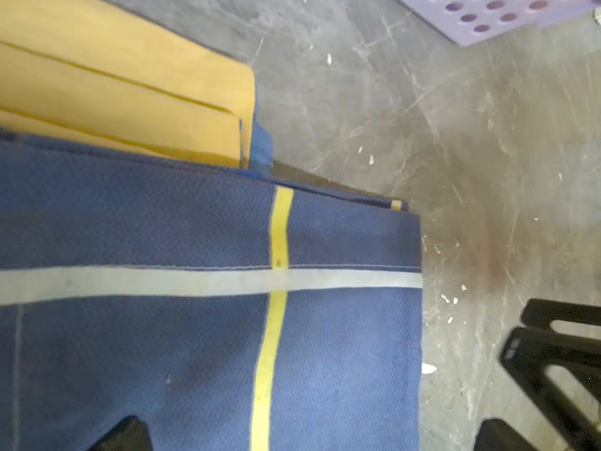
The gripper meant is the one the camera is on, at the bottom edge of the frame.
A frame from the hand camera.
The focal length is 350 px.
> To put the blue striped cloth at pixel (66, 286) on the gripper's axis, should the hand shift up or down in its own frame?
up
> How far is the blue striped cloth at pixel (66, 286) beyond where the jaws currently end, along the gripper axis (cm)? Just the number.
1.9
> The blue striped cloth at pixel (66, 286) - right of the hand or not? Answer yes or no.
no
